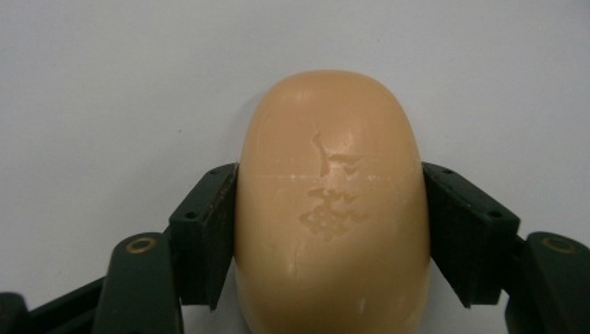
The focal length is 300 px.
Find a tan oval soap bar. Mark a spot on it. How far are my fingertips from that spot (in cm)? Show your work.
Where the fingertips would meet: at (322, 184), depth ~ 11.2 cm
Tan oval soap bar: at (333, 251), depth ~ 6.9 cm
Ahead = object depth - fingertip depth = 6.9 - 11.2 = -4.3 cm
Right of the fingertips ~ -0.2 cm
Down from the fingertips ~ 1.3 cm
Distance = sqrt(ahead**2 + right**2 + down**2) = sqrt((-4.3)**2 + (-0.2)**2 + 1.3**2) = 4.5 cm
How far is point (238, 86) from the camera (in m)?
0.125
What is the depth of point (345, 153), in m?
0.078
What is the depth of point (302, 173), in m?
0.076
